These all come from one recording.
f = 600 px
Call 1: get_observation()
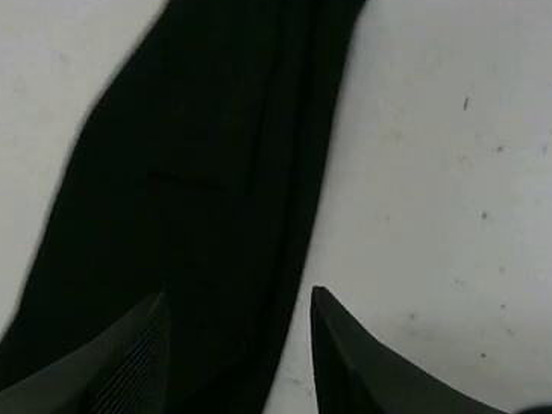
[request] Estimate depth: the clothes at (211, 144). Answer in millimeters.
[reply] 258mm.
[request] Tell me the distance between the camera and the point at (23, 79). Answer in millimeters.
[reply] 360mm.
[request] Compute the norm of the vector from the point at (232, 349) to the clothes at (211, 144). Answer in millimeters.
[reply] 87mm.
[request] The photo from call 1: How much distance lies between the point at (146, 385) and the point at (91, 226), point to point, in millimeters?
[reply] 201mm.
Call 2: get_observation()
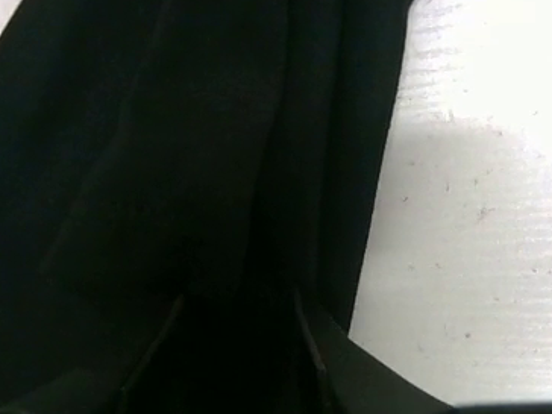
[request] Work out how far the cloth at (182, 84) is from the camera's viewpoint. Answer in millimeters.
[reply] 147mm.
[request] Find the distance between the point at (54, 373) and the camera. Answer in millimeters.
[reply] 172mm.
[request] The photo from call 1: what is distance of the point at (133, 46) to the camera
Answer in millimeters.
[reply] 309mm.
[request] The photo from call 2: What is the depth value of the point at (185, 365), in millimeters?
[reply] 138mm.
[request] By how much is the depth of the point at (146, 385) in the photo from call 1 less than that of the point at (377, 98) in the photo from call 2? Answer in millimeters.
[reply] 33mm.
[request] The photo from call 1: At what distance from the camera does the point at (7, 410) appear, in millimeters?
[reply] 77mm.
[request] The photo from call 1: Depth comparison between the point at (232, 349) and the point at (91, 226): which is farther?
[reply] The point at (91, 226).
